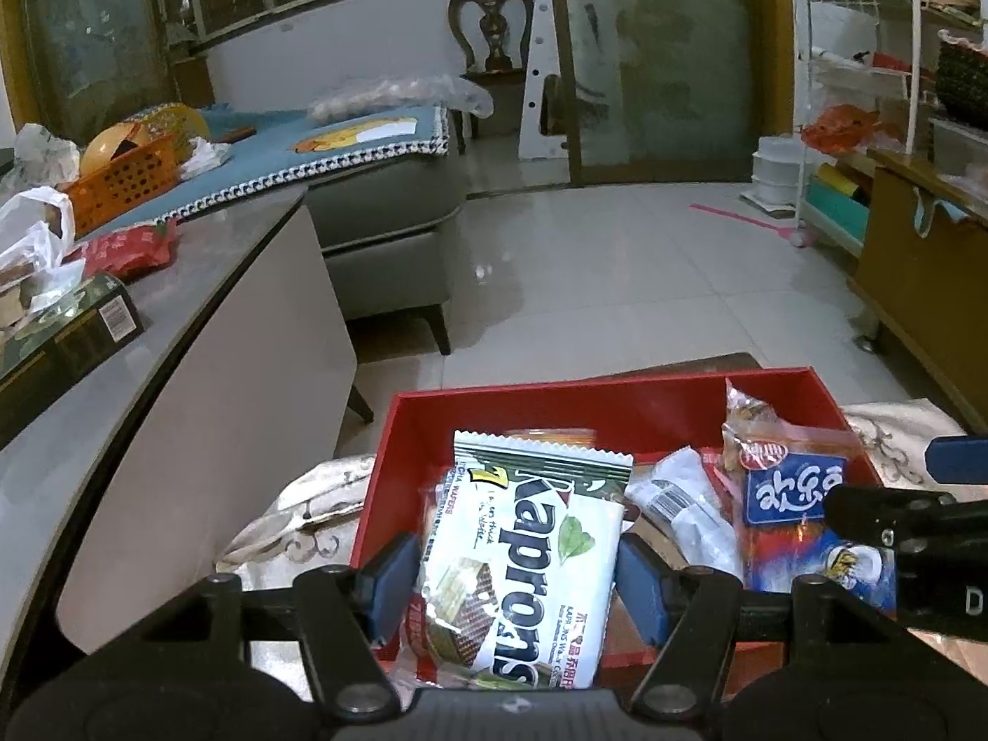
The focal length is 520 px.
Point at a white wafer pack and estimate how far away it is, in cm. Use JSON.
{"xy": [509, 607], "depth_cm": 13.8}
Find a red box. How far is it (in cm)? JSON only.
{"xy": [645, 417], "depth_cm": 33.7}
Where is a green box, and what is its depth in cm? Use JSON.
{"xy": [92, 322], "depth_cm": 29.5}
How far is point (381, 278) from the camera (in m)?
0.806
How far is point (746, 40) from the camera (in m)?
1.320
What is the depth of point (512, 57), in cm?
227.5
